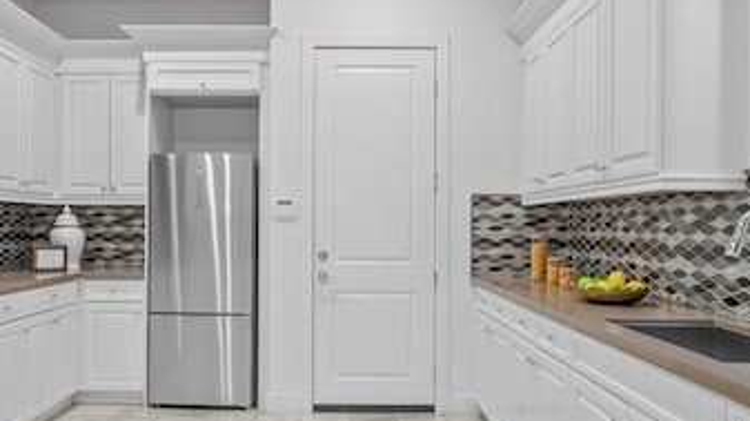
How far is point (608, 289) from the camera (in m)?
3.04
